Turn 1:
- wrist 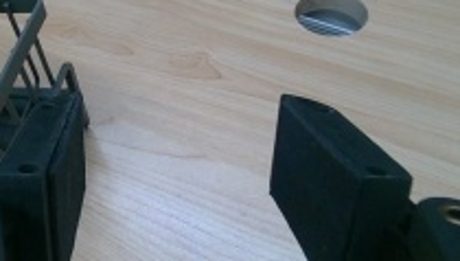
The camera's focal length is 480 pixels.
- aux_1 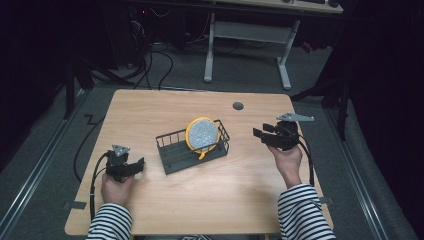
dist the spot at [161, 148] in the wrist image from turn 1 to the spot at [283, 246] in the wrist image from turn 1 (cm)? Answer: 9.0
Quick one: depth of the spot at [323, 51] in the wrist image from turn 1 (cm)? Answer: 33.5
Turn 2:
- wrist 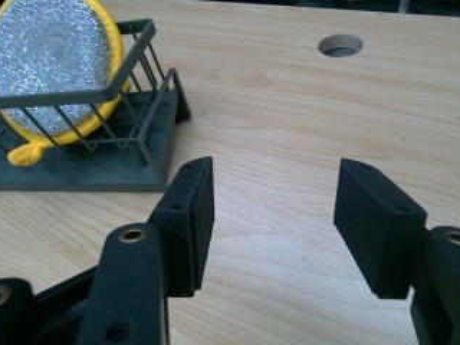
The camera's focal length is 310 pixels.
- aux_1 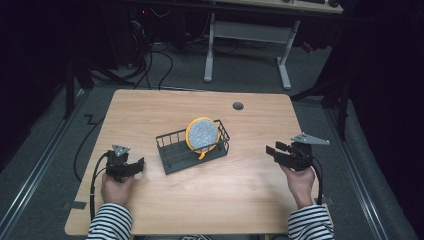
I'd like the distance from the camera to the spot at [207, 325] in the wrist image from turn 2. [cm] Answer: 19.4
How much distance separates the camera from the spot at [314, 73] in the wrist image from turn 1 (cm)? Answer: 32.3
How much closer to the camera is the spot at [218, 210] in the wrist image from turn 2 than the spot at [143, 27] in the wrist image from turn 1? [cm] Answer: 10.8
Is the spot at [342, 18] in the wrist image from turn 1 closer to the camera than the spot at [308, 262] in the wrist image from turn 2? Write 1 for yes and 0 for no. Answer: 0
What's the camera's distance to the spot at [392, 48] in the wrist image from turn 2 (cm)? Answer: 32.9
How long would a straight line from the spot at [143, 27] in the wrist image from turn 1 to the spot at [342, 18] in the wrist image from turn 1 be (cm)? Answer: 14.9
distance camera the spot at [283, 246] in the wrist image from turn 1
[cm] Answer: 25.0
